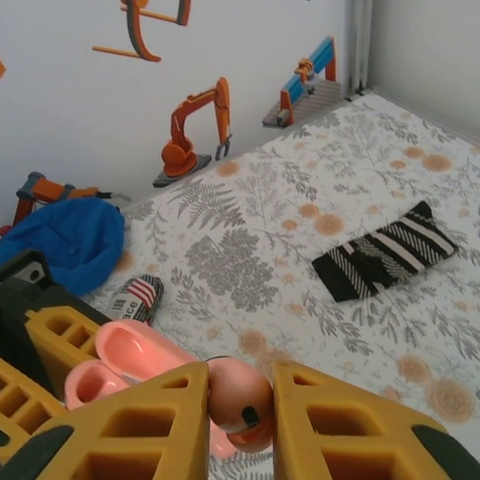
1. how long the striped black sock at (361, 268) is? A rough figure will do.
roughly 160 mm
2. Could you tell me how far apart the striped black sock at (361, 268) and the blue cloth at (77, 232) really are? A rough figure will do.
roughly 423 mm
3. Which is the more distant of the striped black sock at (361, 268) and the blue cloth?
the blue cloth
